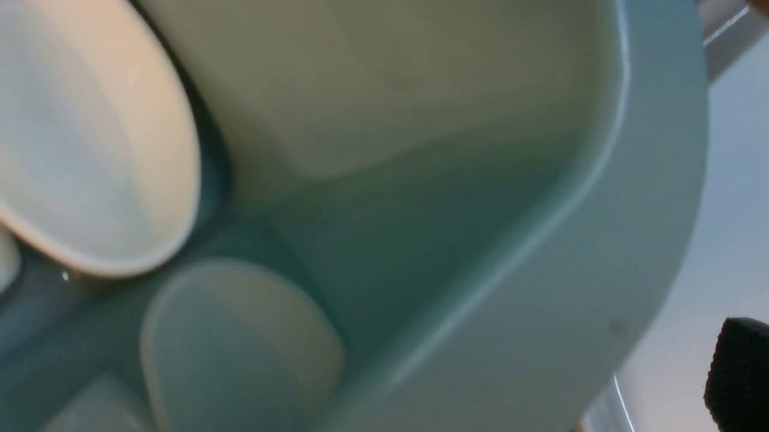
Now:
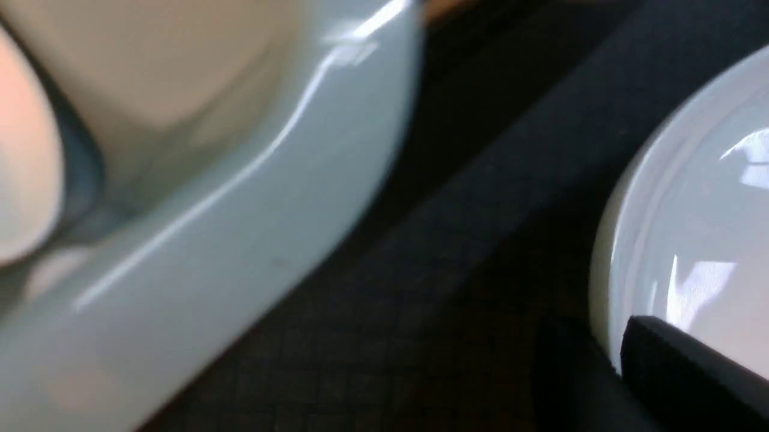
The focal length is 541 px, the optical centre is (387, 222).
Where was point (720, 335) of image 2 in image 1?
out of view
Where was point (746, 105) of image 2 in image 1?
out of view
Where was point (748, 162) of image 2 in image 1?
out of view
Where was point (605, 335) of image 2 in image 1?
on the gripper
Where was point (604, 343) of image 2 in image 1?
on the gripper
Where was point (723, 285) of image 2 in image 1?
out of view
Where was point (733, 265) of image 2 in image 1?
out of view
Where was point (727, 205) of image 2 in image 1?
out of view
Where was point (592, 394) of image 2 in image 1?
on the gripper
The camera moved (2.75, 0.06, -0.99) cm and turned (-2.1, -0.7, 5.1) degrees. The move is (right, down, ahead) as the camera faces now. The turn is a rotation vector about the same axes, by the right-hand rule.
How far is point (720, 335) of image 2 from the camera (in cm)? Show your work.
Match in image 1: out of view, so can't triangulate
Depth by eye: about 15.6 cm
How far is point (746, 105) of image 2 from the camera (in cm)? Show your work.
Match in image 1: out of view, so can't triangulate
Depth by eye: about 16.0 cm
